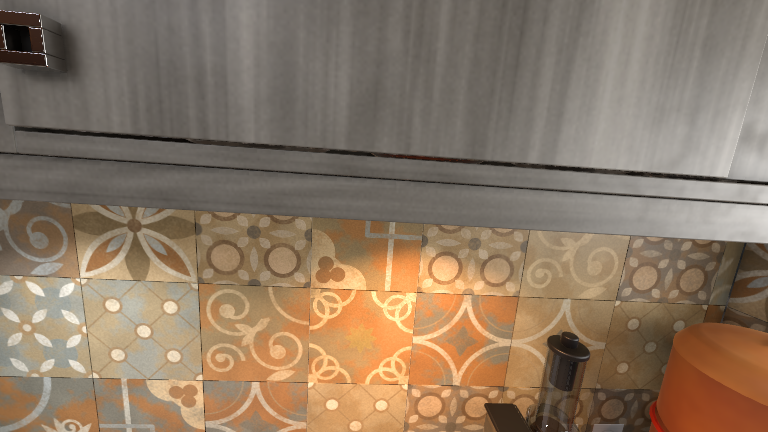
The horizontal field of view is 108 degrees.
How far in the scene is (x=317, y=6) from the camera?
213mm

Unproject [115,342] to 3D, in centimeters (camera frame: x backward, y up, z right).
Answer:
(-63.0, -28.1, -59.6)

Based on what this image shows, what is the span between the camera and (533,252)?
2.112 feet

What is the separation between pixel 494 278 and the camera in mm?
650

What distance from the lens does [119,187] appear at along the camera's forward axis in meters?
0.24

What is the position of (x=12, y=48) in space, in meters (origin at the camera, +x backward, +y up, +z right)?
(-0.198, 0.117, -0.260)

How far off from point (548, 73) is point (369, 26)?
148 mm

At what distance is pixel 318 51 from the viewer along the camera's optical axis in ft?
0.72

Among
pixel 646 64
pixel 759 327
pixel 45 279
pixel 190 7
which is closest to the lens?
pixel 190 7

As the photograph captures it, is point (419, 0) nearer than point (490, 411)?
Yes

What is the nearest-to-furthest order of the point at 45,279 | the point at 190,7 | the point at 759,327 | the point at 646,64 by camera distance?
the point at 190,7 → the point at 646,64 → the point at 45,279 → the point at 759,327

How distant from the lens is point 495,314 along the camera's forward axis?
0.67 meters

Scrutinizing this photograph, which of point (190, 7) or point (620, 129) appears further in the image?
point (620, 129)

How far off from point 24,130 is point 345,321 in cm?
56.0

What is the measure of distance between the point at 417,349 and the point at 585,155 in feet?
1.88

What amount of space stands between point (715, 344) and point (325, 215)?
0.73 m

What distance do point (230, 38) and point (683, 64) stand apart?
364mm

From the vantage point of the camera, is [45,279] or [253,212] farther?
[45,279]

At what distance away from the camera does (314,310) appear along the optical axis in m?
0.64

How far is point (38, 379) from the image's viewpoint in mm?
636

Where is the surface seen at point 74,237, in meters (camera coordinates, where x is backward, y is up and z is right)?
(-0.584, -0.044, -0.637)

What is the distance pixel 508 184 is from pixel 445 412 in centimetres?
69.2

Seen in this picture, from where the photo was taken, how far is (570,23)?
8.82 inches
